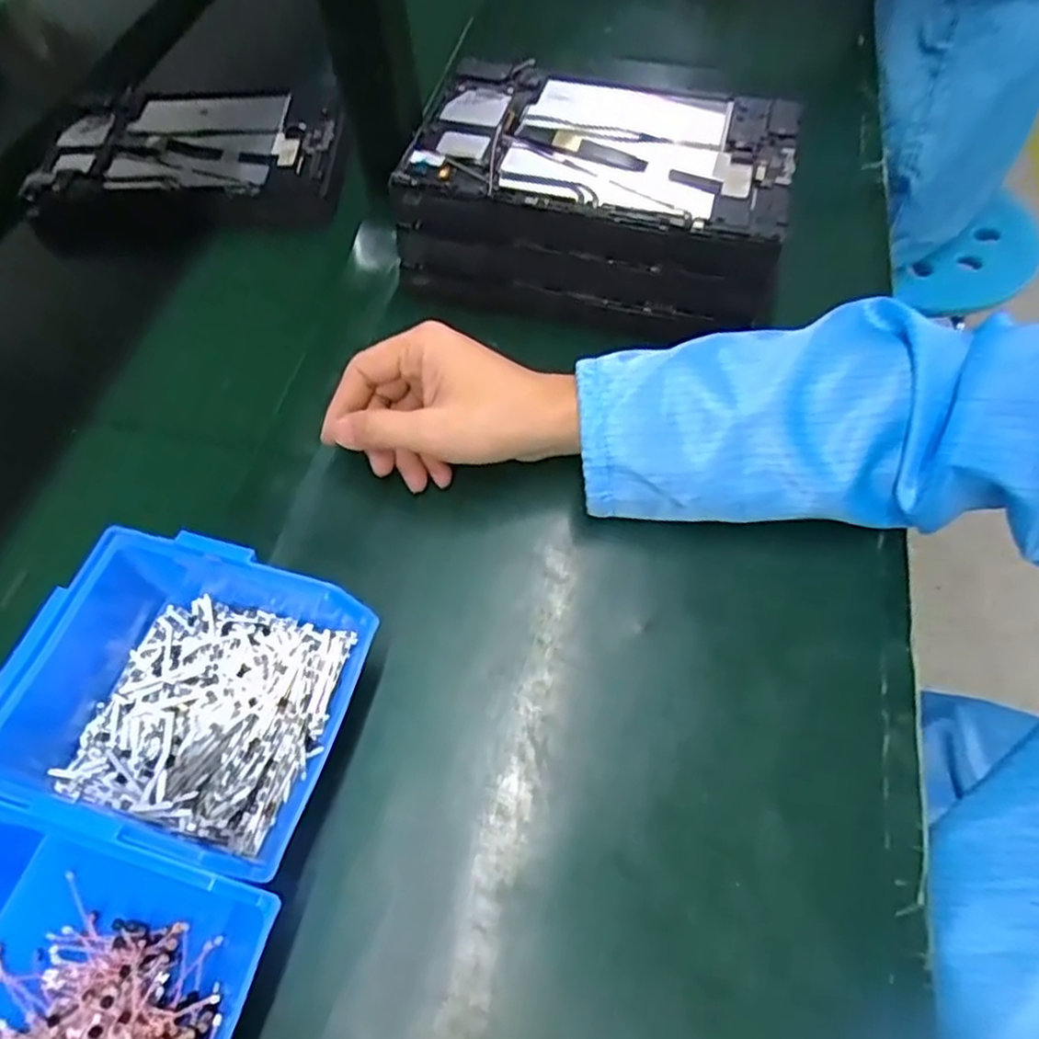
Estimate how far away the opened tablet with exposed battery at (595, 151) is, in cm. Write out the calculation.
Edges: (407, 148), (795, 171)
True span ≈ 26.3 cm
Span in the image = √((795 − 407)² + (171 − 148)²) = 389 px
Focal length ≈ 700 px
Depth = focal length × true span ÷ span in the image = 700 × 26.3 ÷ 389 = 47.3 cm
